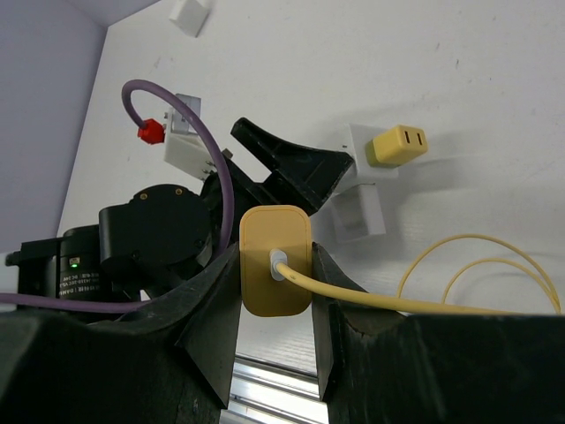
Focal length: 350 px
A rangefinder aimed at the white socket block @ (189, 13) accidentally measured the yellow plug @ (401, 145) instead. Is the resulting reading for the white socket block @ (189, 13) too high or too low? Too low
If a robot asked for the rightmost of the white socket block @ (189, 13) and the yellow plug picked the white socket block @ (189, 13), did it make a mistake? Yes
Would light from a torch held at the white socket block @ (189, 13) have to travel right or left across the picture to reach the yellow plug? Right
